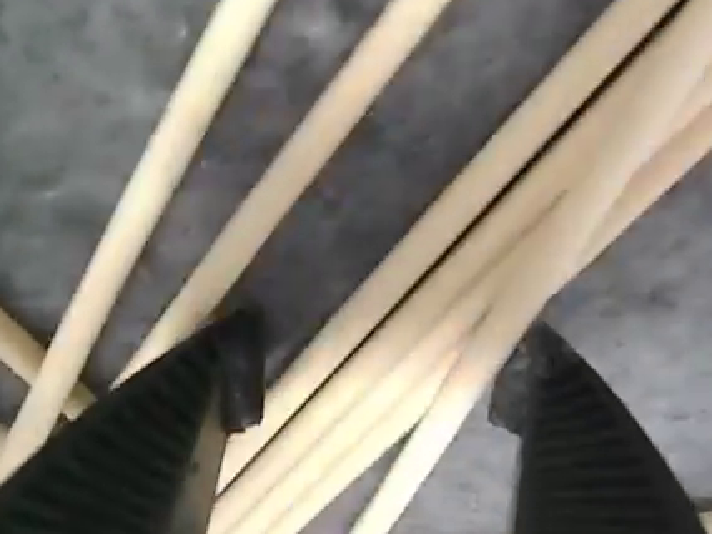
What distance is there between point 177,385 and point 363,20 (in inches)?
2.14

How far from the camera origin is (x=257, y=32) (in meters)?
0.089

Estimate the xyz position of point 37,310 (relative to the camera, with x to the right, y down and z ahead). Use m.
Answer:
(-0.050, 0.007, 0.116)

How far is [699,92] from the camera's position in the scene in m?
0.097

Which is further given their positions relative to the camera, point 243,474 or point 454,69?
point 243,474

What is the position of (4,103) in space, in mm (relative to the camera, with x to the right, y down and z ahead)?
(-46, -21, 96)

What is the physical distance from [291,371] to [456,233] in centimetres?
3.5

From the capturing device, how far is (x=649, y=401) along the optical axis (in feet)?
0.440

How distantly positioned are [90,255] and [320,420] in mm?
45

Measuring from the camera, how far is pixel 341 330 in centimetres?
11.5

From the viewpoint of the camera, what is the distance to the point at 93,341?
4.52 inches

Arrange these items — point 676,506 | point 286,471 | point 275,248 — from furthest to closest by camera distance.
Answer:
point 286,471, point 275,248, point 676,506

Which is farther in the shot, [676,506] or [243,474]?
[243,474]

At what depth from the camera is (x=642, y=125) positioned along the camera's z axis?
9.6cm

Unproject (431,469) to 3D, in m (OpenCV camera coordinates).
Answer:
(0.014, 0.037, 0.140)

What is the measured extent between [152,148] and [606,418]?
70 mm

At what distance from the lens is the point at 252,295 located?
0.380 ft

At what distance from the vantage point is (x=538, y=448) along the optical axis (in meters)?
0.098

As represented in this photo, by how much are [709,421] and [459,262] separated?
0.203 feet

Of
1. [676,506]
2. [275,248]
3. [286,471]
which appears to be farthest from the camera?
[286,471]

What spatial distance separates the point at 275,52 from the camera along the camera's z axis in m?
0.094

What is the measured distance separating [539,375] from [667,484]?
0.075 feet
